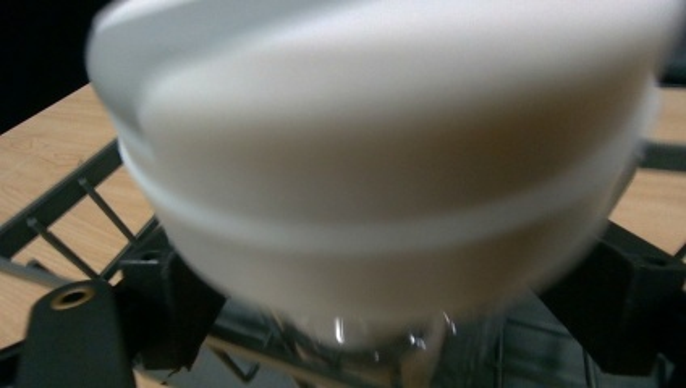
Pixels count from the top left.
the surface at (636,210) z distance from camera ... 210 mm
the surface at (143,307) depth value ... 66 mm
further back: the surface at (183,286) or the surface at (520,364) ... the surface at (520,364)
